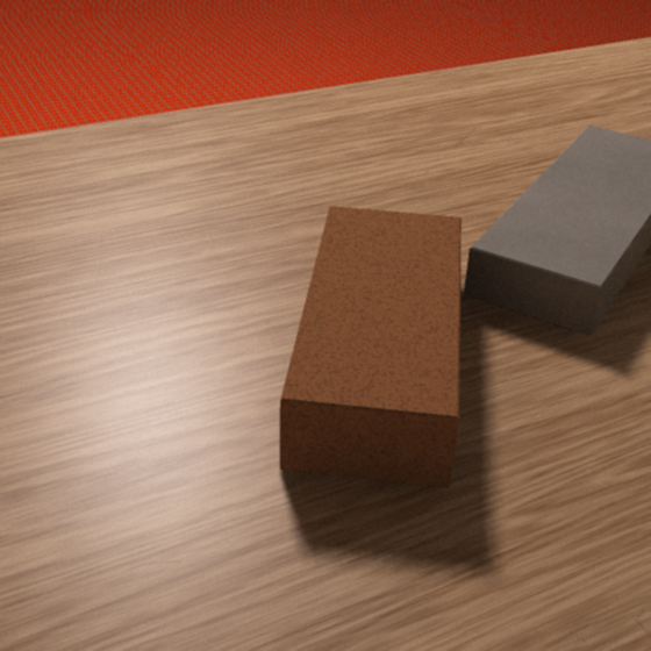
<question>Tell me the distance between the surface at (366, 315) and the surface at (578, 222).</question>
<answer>138 millimeters</answer>
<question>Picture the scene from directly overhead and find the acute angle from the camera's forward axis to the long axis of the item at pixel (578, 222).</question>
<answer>29 deg</answer>
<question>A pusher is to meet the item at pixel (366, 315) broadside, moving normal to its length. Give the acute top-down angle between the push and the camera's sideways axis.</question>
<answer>6 deg</answer>
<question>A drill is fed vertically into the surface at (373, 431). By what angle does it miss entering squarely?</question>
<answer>90 deg</answer>
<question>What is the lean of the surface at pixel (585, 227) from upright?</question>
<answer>90 deg</answer>
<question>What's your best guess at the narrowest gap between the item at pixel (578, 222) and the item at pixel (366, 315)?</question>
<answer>4 millimeters</answer>
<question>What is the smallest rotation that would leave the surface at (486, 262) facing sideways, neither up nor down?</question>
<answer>0 deg</answer>
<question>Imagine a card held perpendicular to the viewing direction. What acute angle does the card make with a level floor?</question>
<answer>56 deg</answer>
